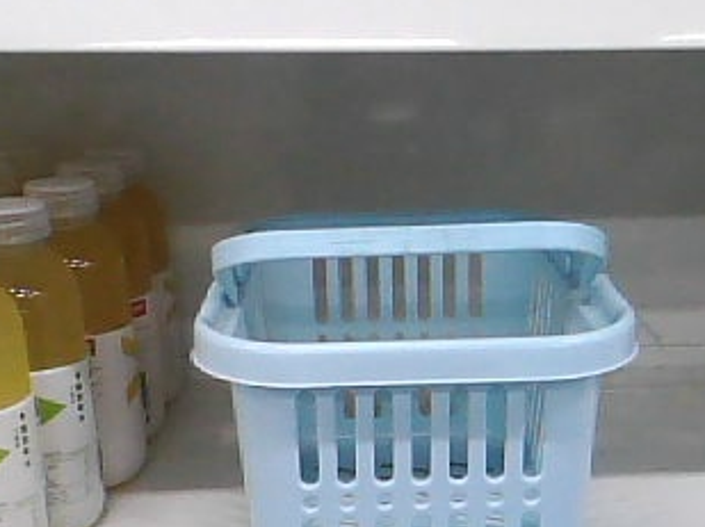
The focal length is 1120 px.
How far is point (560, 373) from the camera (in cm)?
47.1
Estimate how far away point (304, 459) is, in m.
0.50
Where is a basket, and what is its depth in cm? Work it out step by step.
Position in the image: (402, 352)
Edge pixels: (237, 431), (597, 411)
Size in the image = √((597 - 237)² + (431 - 411)²) = 361 px
Actual size ≈ 15.9 cm
Distance from the camera = focal length × actual size / size in the image = 1120 × 15.9 / 361 = 49.3 cm
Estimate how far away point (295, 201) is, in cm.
84.4
